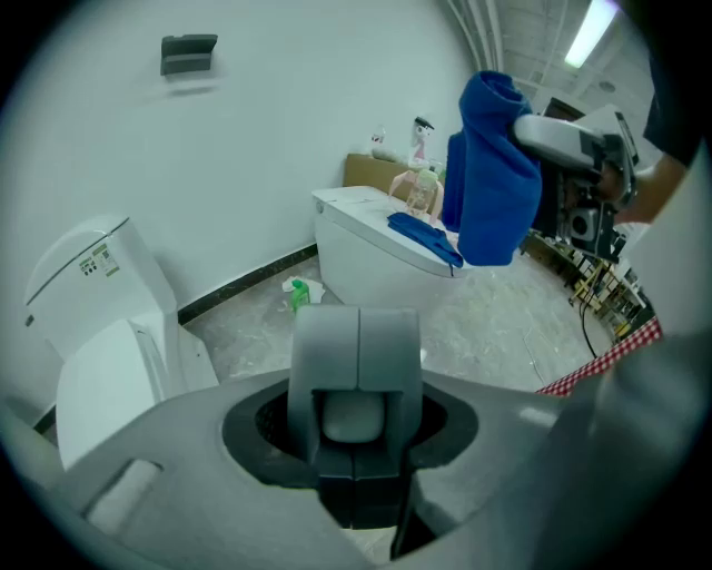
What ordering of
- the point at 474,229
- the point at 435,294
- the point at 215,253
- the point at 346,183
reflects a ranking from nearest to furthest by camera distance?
the point at 474,229 → the point at 435,294 → the point at 215,253 → the point at 346,183

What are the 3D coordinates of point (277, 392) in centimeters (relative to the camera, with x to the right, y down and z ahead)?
(-3.6, 5.5, 7.0)

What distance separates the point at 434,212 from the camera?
0.534 m

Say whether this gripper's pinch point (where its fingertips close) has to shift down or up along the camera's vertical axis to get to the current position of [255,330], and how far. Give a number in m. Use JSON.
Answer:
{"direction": "down", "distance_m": 0.175}

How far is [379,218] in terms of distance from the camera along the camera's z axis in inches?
21.88

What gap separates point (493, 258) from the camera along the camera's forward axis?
0.119 meters

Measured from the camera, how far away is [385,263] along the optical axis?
0.532 m

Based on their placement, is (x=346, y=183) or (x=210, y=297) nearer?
(x=210, y=297)

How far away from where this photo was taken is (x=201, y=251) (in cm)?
58.4

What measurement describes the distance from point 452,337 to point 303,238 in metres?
1.030

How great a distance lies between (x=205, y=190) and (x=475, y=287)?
166.4cm

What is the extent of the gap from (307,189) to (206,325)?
2.910ft

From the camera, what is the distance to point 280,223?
832 millimetres

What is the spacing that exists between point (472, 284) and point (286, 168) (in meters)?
1.419

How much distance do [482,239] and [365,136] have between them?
3.849 feet

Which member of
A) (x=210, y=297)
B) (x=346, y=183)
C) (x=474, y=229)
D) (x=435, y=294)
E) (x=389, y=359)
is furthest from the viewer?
(x=346, y=183)

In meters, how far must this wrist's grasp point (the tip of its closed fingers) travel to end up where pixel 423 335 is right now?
0.790

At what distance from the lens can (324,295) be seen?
0.909 m

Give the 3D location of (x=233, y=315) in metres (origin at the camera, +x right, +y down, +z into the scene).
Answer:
(-0.599, 0.174, 0.744)

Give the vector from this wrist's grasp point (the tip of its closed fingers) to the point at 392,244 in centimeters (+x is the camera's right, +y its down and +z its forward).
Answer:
(11.5, -16.4, 37.2)

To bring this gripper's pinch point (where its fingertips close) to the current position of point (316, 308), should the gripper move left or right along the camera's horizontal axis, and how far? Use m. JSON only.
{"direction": "left", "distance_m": 0.024}

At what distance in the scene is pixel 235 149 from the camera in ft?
1.541

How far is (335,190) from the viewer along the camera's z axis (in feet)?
2.317

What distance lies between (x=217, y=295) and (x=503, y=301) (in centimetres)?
188.6

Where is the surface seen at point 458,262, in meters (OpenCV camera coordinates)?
(0.304, -0.055, 0.423)

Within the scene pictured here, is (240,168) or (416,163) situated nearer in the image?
(240,168)

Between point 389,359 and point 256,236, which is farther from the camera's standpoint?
point 256,236
